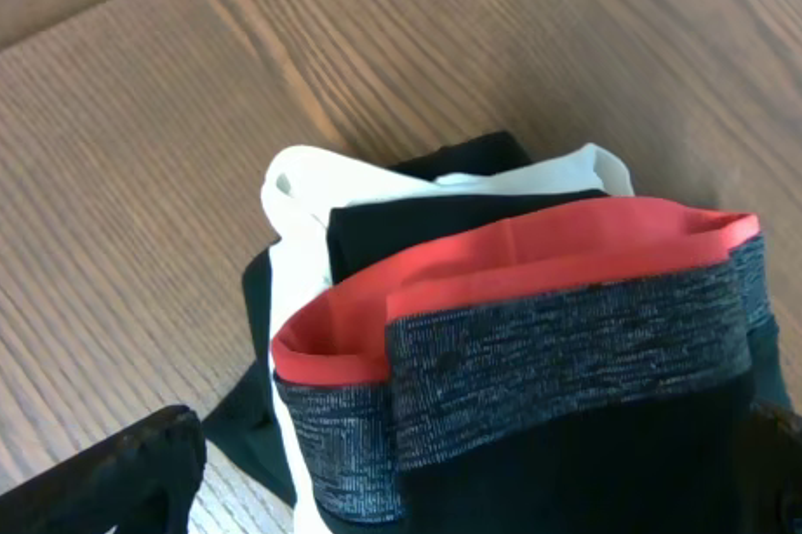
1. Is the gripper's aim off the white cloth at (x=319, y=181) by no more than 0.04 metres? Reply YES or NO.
NO.
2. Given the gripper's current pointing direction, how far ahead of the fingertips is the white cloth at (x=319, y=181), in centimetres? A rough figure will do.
11 centimetres.
